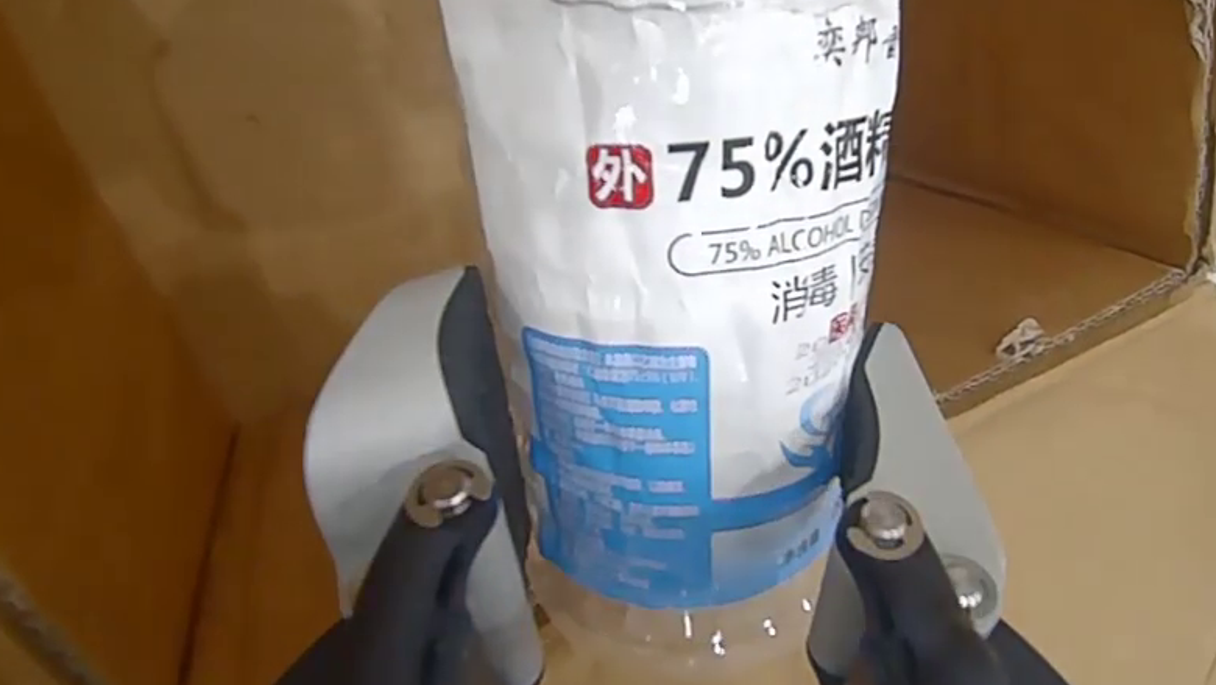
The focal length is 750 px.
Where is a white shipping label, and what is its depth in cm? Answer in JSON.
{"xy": [677, 127], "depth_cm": 8.3}
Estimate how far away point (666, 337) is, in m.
0.095
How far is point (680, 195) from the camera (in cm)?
8.7
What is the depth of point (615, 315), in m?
0.095
